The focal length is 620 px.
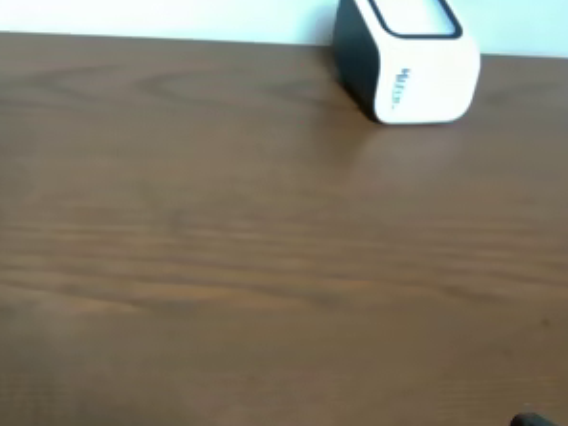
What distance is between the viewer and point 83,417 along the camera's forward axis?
24.9cm

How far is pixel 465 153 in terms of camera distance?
1.623ft

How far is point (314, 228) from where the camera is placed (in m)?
0.386

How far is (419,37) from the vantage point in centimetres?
48.8

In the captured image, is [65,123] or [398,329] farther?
[65,123]

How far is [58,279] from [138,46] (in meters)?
0.306

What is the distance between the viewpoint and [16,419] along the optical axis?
0.241m

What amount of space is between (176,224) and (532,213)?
24.4 cm

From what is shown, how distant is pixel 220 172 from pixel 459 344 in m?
0.183

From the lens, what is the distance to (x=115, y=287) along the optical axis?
1.024 feet

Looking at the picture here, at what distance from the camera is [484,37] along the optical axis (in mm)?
663

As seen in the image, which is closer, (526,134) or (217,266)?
(217,266)

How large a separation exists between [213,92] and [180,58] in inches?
2.55

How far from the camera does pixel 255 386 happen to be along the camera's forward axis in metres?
0.281

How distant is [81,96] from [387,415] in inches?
12.72

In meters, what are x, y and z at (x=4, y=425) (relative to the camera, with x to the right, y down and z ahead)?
(-0.114, 0.087, 0.238)

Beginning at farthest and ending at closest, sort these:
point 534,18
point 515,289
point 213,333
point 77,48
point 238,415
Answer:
point 534,18
point 77,48
point 515,289
point 213,333
point 238,415

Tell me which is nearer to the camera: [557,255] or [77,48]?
[557,255]

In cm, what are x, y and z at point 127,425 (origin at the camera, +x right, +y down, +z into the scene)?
(-6.6, 8.9, 25.1)

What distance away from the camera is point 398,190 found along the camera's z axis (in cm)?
43.7

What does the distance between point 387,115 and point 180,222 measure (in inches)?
8.27

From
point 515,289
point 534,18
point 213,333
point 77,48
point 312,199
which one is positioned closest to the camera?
point 213,333

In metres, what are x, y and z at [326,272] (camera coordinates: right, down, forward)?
(0.022, 0.033, 0.355)
